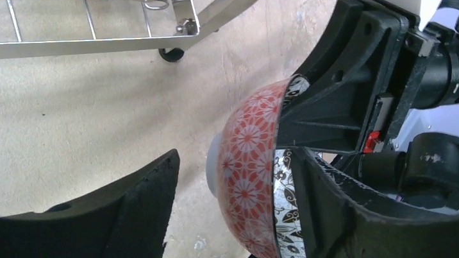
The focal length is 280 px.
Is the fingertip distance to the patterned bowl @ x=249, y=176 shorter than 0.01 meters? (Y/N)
N.

